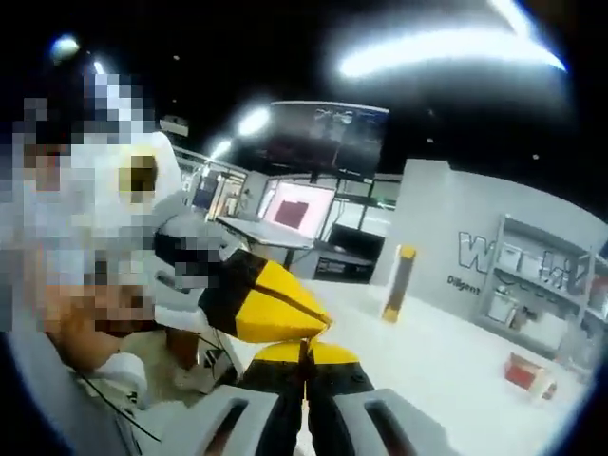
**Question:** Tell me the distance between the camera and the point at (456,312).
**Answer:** 207 cm

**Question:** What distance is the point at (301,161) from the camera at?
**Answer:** 79 cm

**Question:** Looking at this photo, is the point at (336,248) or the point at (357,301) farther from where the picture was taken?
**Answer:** the point at (336,248)

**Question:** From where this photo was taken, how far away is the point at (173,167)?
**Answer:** 9 cm

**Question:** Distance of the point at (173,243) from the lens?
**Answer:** 10 cm

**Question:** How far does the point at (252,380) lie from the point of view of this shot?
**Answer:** 6 cm

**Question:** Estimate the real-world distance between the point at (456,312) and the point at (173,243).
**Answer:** 303 cm

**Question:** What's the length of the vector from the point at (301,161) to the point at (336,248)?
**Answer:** 219 cm

